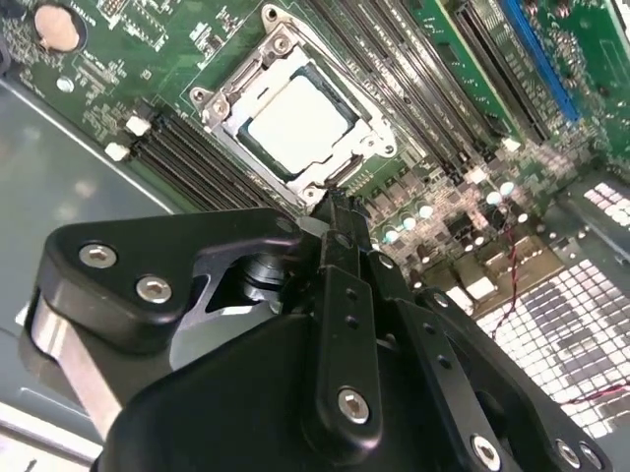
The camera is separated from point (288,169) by 0.224 m.
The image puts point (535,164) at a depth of 0.232 m.
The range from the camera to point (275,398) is 0.065 m.
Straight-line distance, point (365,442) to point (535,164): 0.226 m.
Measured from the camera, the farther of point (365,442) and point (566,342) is point (566,342).
